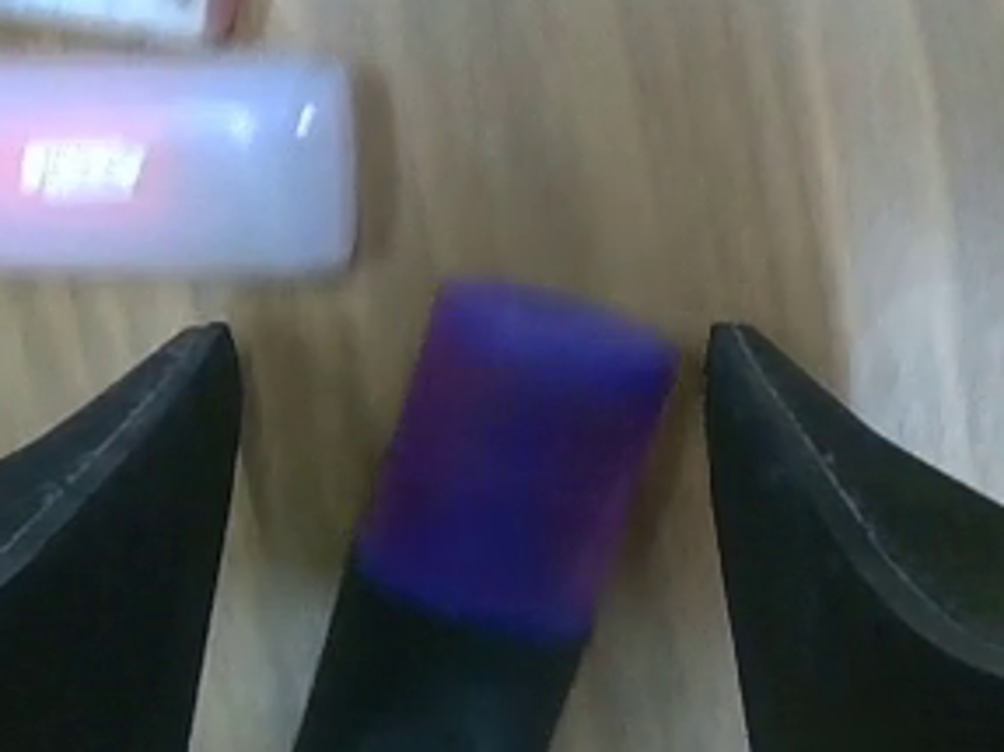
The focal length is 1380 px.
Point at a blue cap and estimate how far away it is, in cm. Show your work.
Location: (540, 396)
Edges: (464, 618), (568, 299)
Apparent size = √((568 − 464)² + (618 − 299)²) = 336 px
Physical size ≈ 3.4 cm
Distance = focal length × physical size ÷ apparent size = 1380 × 3.4 ÷ 336 = 14.0 cm
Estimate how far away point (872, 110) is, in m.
0.148
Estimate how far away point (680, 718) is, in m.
0.158
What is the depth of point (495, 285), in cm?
15.2
